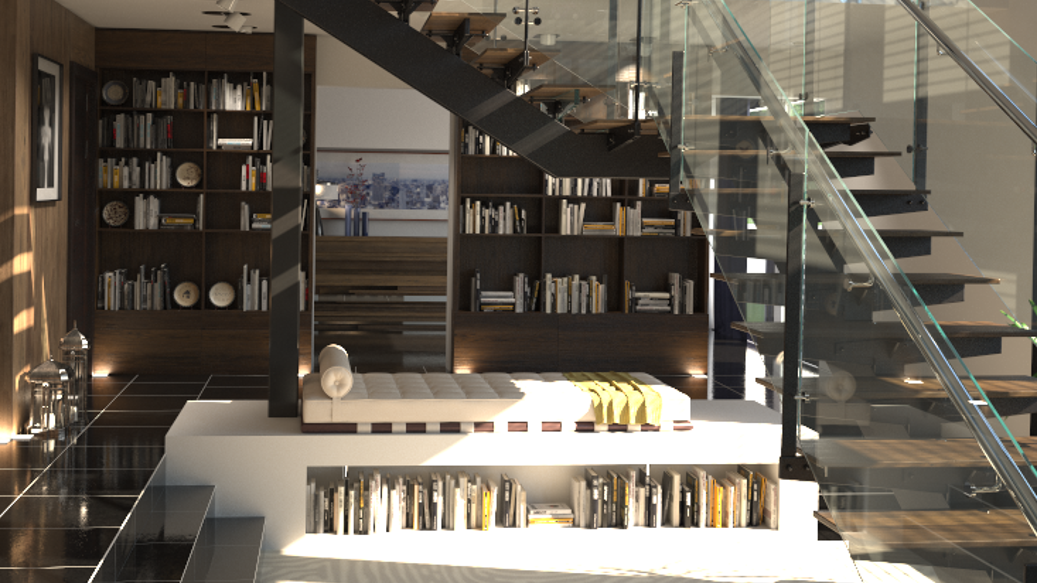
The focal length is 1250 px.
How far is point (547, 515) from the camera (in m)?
7.428
